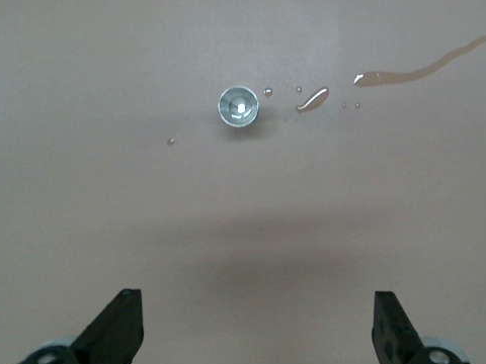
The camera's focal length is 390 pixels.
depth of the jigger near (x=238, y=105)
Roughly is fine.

About 0.57 m from the camera.

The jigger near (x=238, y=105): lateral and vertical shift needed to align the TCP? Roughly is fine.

You'd go 0.06 m to the left and 0.09 m up.

